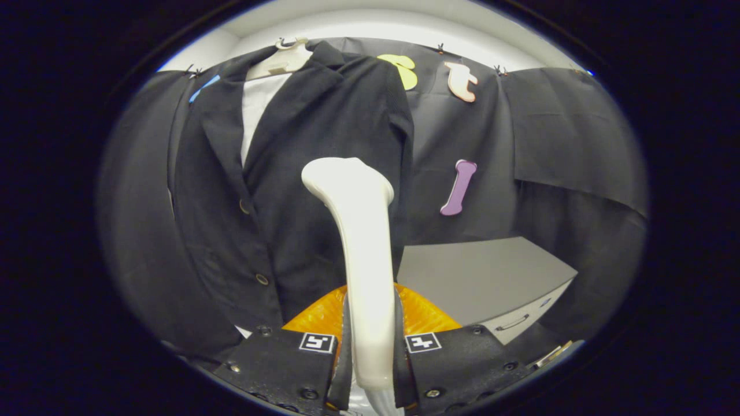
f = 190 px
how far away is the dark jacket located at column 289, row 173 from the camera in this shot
roughly 20.4 centimeters
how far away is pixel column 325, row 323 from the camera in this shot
roughly 7.9 centimeters
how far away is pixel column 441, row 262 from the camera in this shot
roughly 41.5 centimeters
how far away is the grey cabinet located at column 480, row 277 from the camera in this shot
roughly 34.0 centimeters
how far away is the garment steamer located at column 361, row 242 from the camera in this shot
roughly 11.8 centimeters
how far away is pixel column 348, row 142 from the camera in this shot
roughly 21.0 centimeters
